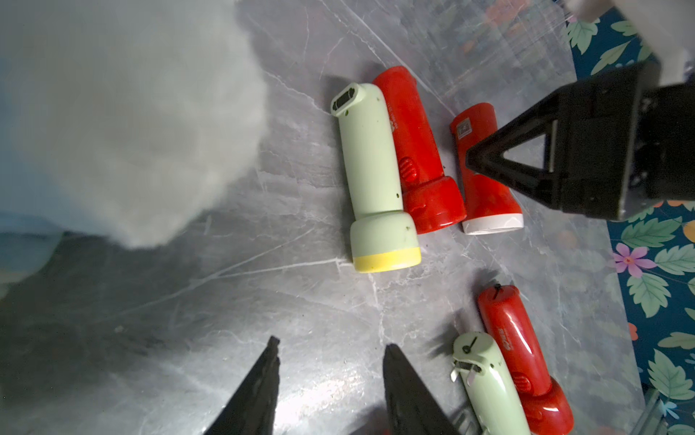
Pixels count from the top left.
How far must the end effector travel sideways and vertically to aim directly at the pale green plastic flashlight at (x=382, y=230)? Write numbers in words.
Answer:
right three centimetres and up one centimetre
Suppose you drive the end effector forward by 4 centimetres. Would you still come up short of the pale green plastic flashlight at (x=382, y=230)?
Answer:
yes
